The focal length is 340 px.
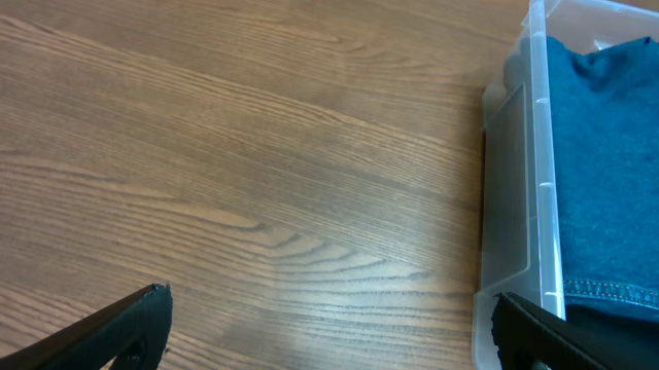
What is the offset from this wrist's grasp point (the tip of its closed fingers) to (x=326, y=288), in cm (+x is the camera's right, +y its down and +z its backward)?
(-0.3, 6.7, -23.4)

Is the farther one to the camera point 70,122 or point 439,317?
point 70,122

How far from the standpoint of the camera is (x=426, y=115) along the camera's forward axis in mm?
427

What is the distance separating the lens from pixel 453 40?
48.7 cm

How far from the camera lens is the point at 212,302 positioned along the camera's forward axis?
313 millimetres

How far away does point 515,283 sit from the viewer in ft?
0.89

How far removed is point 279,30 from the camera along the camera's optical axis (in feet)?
1.50

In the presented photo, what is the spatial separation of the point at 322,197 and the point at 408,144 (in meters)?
0.13

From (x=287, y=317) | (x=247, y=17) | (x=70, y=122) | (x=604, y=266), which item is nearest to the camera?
(x=604, y=266)

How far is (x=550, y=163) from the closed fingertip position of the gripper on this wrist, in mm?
235

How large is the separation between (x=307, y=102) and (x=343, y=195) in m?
0.13

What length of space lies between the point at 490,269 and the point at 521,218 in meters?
0.08

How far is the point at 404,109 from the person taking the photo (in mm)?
427

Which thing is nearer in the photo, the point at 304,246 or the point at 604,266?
the point at 604,266

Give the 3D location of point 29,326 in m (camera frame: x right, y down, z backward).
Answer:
(-0.263, 0.123, -0.289)

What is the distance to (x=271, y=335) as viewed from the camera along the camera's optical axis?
0.31 m

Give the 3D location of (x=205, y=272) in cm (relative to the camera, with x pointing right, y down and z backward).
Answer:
(-12.1, 8.4, -32.2)

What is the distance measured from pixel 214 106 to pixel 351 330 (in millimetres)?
292

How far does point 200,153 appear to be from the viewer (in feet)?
1.22

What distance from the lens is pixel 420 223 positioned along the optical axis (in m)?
0.37

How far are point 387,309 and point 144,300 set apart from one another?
0.920ft

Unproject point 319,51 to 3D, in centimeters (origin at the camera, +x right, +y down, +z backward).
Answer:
(-1.5, -18.1, -44.9)

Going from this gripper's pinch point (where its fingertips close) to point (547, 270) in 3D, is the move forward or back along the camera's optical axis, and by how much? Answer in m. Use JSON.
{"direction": "forward", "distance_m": 0.131}

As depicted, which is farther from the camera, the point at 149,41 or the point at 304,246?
the point at 149,41

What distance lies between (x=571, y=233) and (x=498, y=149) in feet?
0.47

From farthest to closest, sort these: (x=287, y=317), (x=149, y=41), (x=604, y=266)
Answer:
(x=149, y=41)
(x=287, y=317)
(x=604, y=266)

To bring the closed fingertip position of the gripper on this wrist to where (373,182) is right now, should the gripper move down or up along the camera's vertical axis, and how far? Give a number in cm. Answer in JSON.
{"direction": "up", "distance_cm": 3.8}
